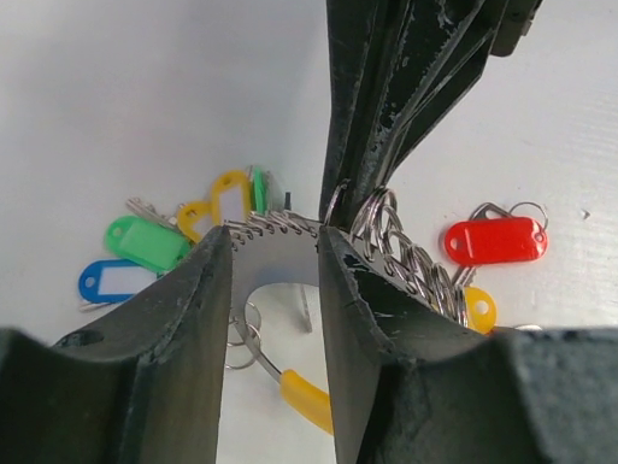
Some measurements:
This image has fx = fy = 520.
**Question:** If the box drawn around the yellow curved grip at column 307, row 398 is expanded until it covers the blue tag at column 112, row 280 too, which vertical edge of the box stays where it was, the left or right one?
**Answer:** Right

**Question:** Sliding a ruler held flat across the picture from its bottom edge upward, which of the yellow curved grip or the blue tag at column 112, row 280 does the ruler reach first?
**Answer:** The yellow curved grip

**Question:** After turning the image a quarter turn counterclockwise, would the yellow curved grip sit below or above the red-tagged key at column 505, row 240?
**Answer:** Below

**Question:** To stop the red-tagged key at column 505, row 240 from being pushed sideways into the blue tag at column 112, row 280, which side of the red-tagged key at column 505, row 240 should a stopper go on, left or right, as the camera sees it?
**Answer:** Left

